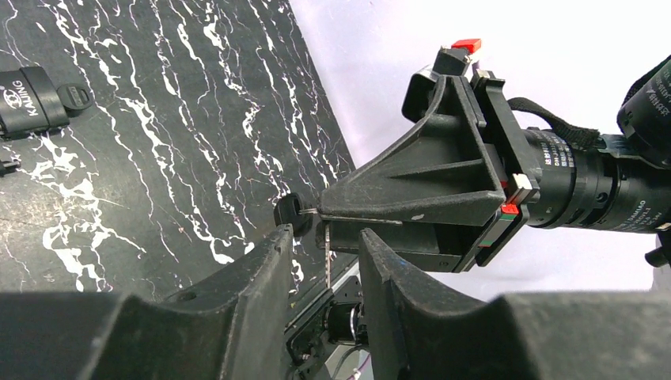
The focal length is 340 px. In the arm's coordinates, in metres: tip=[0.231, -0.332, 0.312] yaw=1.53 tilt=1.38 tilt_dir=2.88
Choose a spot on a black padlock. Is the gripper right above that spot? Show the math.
Black padlock: at (292, 205)
Where the gripper would land: (91, 289)
Gap right in the image ≈ 0.011 m
Gap up in the image ≈ 0.024 m
Image right, in the arm's axes = (cos(yaw), sin(yaw)) = (cos(1.53), sin(1.53)) = (0.041, 0.999)
Image up, in the arm's axes = (-sin(yaw), cos(yaw)) = (-0.999, 0.041)
Move = gap right * image right + gap up * image up = 0.011 * (0.041, 0.999) + 0.024 * (-0.999, 0.041) = (-0.024, 0.012) m
Goal = tip + move = (0.231, -0.332) + (-0.024, 0.012) = (0.207, -0.320) m
Length of the move = sqrt((-0.024)^2 + 0.012^2) = 0.027 m
Lined up (within 0.02 m)? 0.027 >= 0.02, so no
